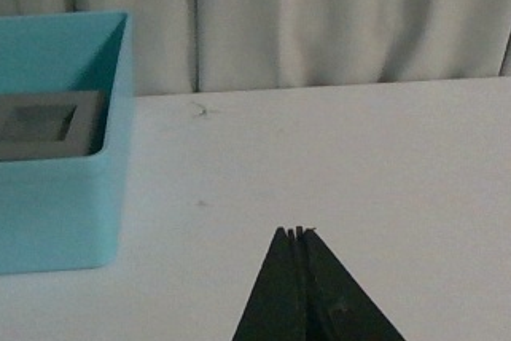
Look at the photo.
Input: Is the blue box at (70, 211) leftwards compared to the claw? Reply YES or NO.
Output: YES.
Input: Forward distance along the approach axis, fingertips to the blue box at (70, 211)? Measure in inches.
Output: 9.7 inches along the approach axis.
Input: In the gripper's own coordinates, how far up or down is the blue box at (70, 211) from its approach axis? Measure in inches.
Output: Move 7.9 inches down.
